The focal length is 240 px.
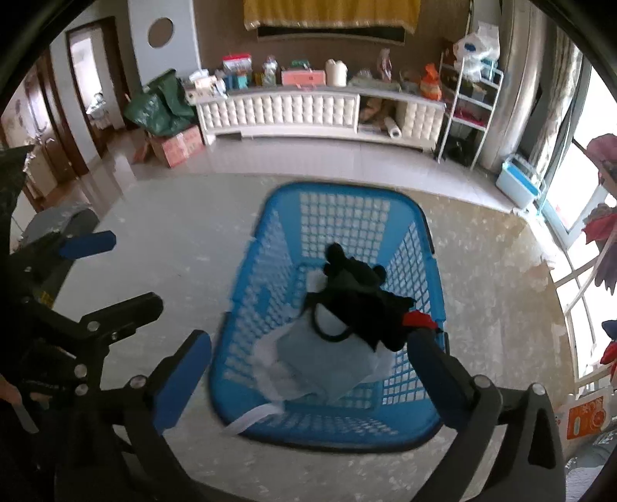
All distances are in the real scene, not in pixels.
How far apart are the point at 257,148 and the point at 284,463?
60.95 inches

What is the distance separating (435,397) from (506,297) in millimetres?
358

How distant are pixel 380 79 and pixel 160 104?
1.380m

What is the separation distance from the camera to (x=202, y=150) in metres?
1.402

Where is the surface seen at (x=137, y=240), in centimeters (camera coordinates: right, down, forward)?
(-34.2, -4.8, 37.5)

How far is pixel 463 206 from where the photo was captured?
42.1cm

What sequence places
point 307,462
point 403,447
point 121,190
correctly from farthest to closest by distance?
point 121,190, point 307,462, point 403,447

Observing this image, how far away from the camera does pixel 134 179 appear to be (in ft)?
4.218

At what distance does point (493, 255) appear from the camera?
0.344 metres

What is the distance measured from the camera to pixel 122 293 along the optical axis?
1.000ft

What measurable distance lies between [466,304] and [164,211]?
581mm

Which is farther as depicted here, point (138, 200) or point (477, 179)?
point (477, 179)

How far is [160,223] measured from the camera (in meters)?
0.399

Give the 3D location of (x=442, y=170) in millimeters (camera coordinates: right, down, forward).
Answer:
(862, -613, 1266)

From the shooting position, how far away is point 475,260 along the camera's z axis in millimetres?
337

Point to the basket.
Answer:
(270, 270)

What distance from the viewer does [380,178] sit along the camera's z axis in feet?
3.854

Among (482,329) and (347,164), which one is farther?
(347,164)
